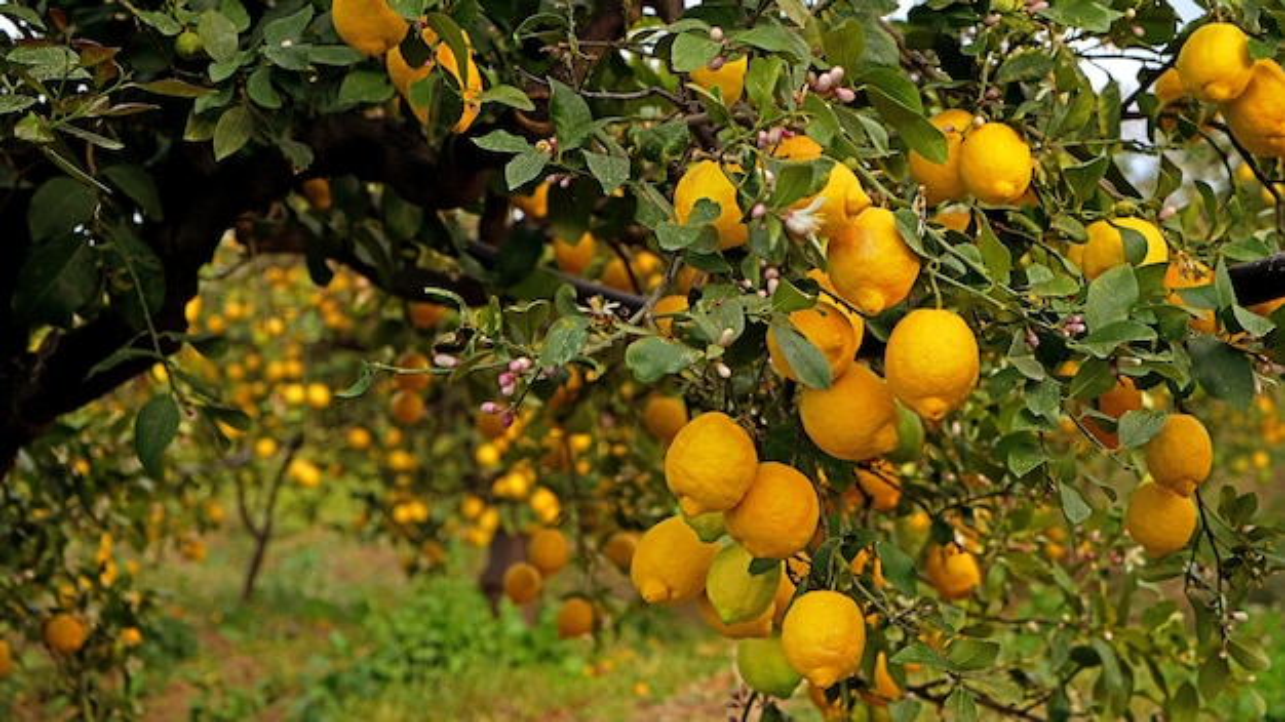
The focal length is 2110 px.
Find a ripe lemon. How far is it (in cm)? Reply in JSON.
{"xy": [930, 362], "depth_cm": 134.2}
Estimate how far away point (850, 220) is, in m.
1.335
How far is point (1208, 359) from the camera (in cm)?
145.1
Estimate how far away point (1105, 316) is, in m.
1.358
